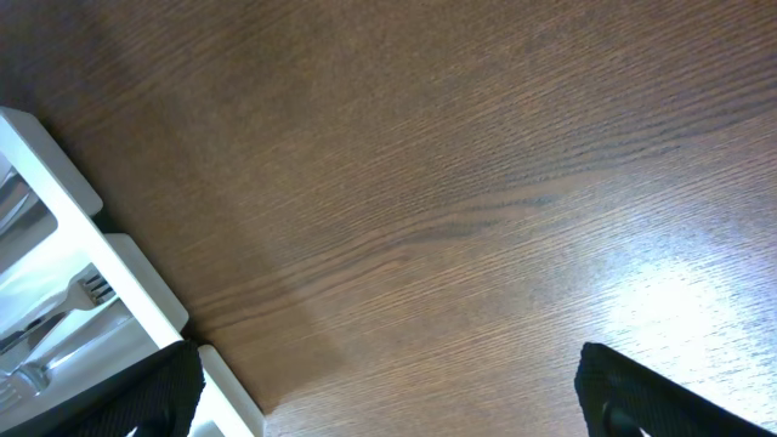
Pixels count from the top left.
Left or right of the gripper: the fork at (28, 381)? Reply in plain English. Left!
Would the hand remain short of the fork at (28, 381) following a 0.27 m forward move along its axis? No
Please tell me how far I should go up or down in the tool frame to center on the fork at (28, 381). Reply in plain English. Approximately 0.192 m down.
